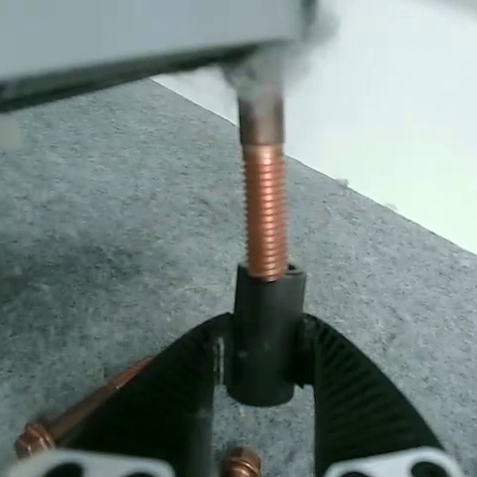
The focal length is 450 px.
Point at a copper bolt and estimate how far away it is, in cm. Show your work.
Pixel: (271, 240)
Endpoints: (245, 184), (284, 182)
Size in pixels = √((284 − 245)² + (184 − 182)²) = 39 px
Actual size ≈ 1.0 cm
Distance from the camera = focal length × actual size / size in pixels = 450 × 1.0 / 39 = 11.5 cm
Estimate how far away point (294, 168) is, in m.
0.509
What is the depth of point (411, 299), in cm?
36.3
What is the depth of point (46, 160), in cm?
39.2
